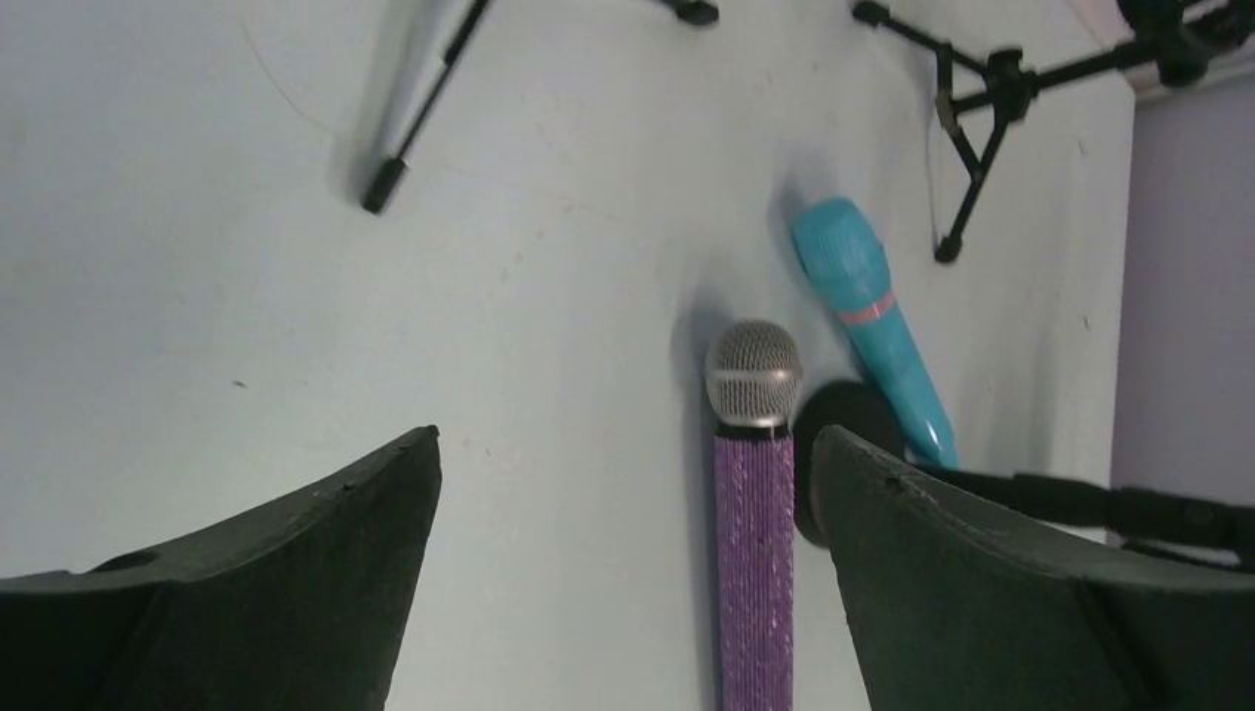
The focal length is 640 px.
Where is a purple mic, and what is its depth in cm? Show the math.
Position in the image: (751, 356)
Edges: (717, 516), (792, 516)
Span in the image = 792 - 717 = 75 px
Physical span ~ 3.9 cm
Distance = focal length * physical span / span in the image = 640 * 3.9 / 75 = 33.3 cm
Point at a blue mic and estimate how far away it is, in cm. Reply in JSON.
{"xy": [833, 236], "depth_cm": 35.6}
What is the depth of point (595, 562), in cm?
30.4
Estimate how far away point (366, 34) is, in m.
0.24
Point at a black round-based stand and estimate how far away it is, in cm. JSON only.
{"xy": [851, 406], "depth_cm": 40.2}
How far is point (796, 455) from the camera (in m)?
0.38
